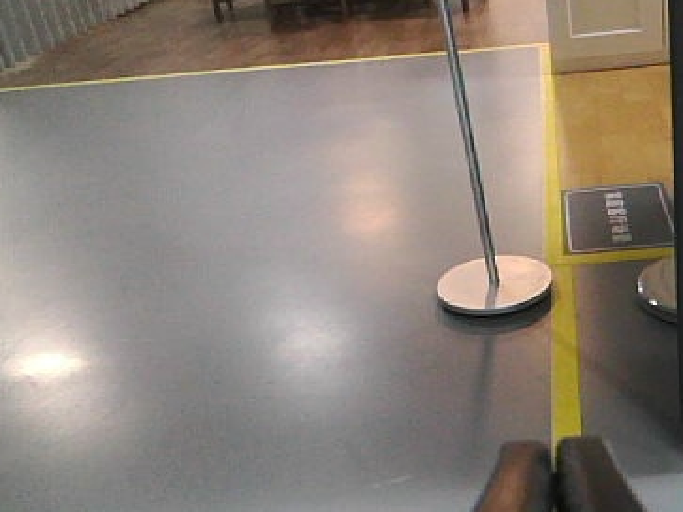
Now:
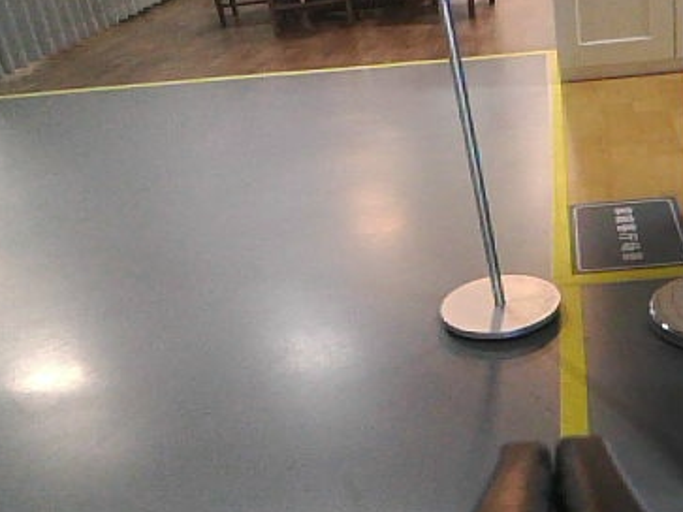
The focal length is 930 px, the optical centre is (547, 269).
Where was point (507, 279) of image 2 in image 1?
[501, 259]
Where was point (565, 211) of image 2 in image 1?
[557, 196]
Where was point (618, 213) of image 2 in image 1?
[608, 198]
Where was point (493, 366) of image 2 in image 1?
[488, 340]
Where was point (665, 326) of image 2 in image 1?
[652, 302]
